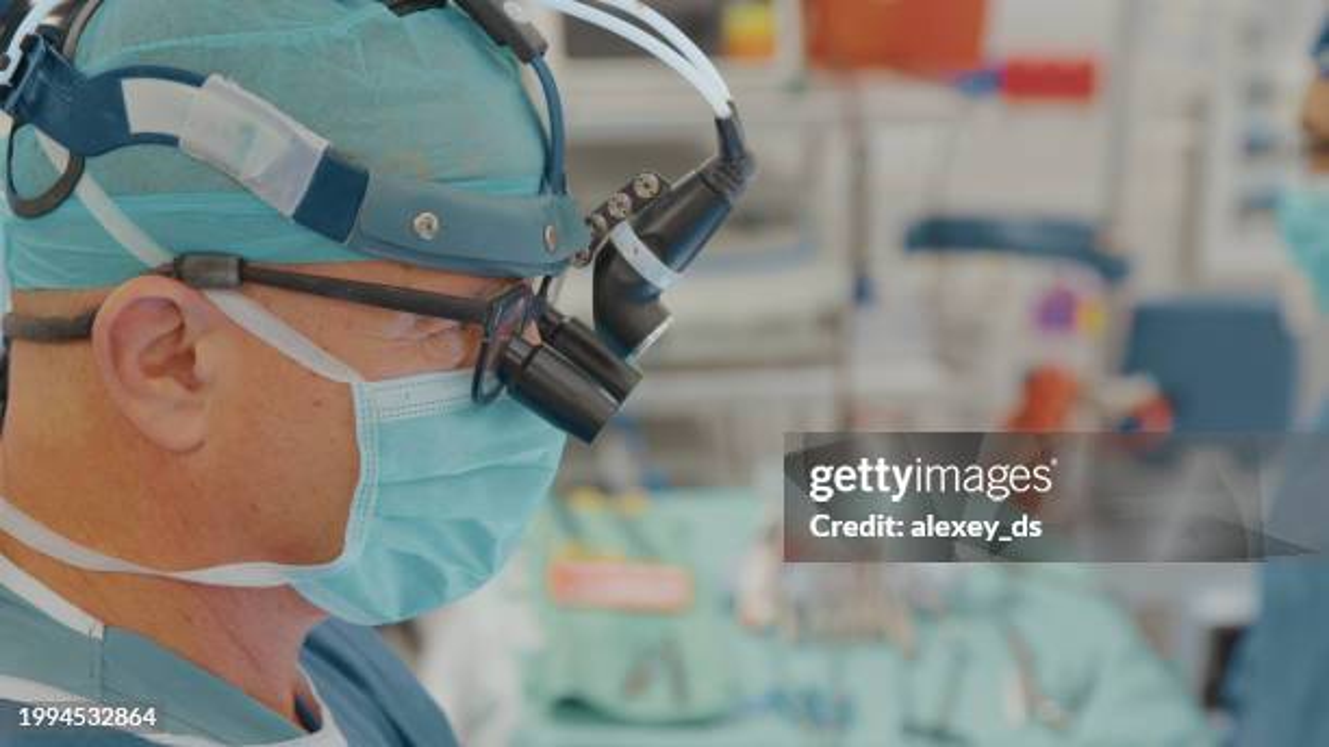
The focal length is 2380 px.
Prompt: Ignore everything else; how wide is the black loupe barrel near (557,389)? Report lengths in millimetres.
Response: 22mm

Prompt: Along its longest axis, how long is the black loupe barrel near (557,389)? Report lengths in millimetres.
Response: 46mm

